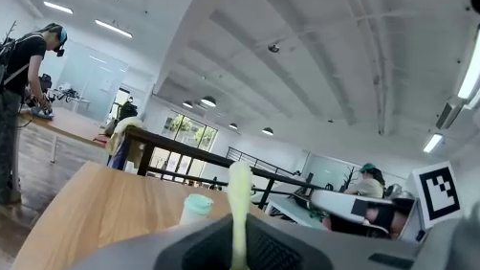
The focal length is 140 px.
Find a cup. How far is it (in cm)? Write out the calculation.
Position in the image: (197, 206)
Edge pixels: (182, 207), (209, 213)
Span in pixels = sqrt((209 - 182)^2 + (213 - 207)^2) = 28 px
True span: about 8.2 cm
Distance = focal length * true span / span in pixels = 140 * 8.2 / 28 = 41.0 cm
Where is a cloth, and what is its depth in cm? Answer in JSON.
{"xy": [242, 222], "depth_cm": 10.1}
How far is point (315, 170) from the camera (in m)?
5.491
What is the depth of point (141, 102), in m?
4.377
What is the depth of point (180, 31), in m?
1.382
